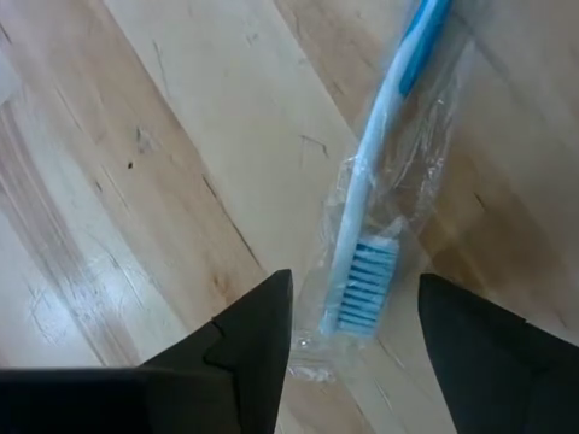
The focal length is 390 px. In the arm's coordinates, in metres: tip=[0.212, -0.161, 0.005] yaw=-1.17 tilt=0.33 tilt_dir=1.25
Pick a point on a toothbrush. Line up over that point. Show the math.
Toothbrush: pixel (363, 263)
Going straight down, the gripper lands at: (356, 288)
Error right in the image ≈ 0.003 m
Error up in the image ≈ 0.009 m
Image right, in the arm's axes = (cos(yaw), sin(yaw)) = (cos(-1.17), sin(-1.17)) = (0.390, -0.921)
Image up, in the arm's axes = (-sin(yaw), cos(yaw)) = (0.921, 0.390)
Move = error right × image right + error up × image up = 0.003 × (0.390, -0.921) + 0.009 × (0.921, 0.390) = (0.009, 0.001) m
New position = tip + move = (0.212, -0.161) + (0.009, 0.001) = (0.221, -0.160) m
Distance to move = √(0.009² + 0.001²) = 0.009 m
Already lined up (within 0.02 m)? 0.009 < 0.02, so yes
